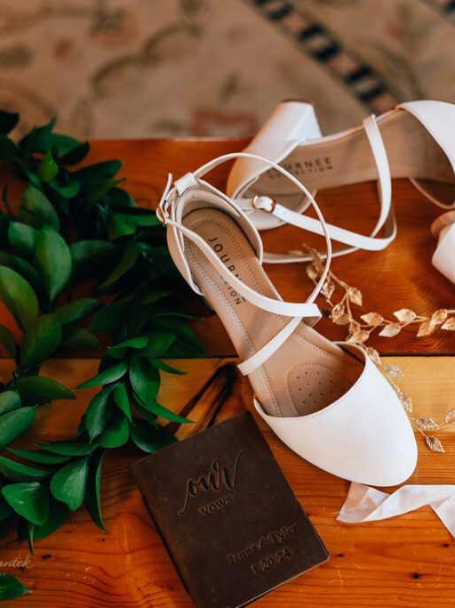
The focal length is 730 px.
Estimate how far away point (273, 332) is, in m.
0.79
